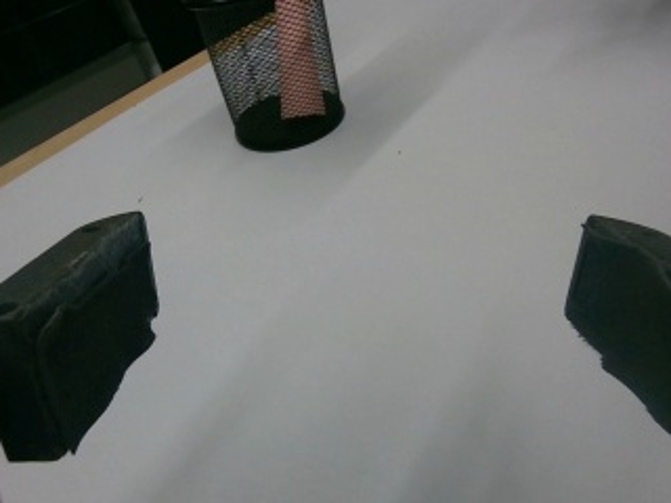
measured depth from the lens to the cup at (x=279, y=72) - 28.0 cm
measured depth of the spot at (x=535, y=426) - 14.4 cm
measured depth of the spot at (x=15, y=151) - 151.6 cm
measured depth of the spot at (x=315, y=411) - 16.2 cm
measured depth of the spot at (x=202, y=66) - 52.6 cm
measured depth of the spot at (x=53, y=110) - 158.5 cm
